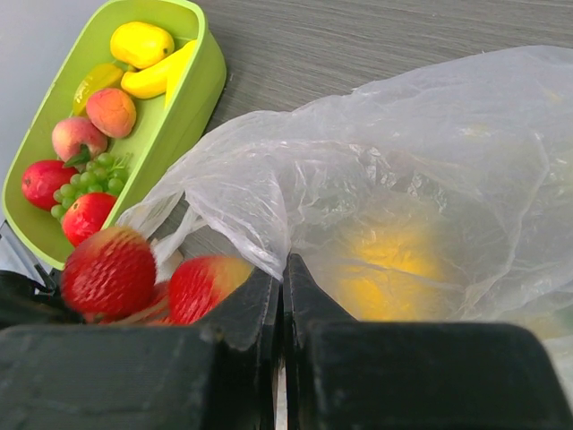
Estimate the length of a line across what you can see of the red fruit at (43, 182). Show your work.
Real size ≈ 7.0 cm
Edge pixels: (31, 202), (58, 160)
Size in the image = √((58 − 31)² + (202 − 160)²) = 50 px
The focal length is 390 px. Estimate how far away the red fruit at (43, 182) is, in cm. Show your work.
Depth = focal length × real size ÷ size in the image = 390 × 7.0 ÷ 50 = 54.6 cm
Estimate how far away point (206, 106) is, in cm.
47.3
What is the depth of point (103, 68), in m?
0.57
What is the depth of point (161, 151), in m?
0.44
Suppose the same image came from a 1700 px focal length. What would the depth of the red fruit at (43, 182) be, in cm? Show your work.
Depth = focal length × real size ÷ size in the image = 1700 × 7.0 ÷ 50 = 238.0 cm
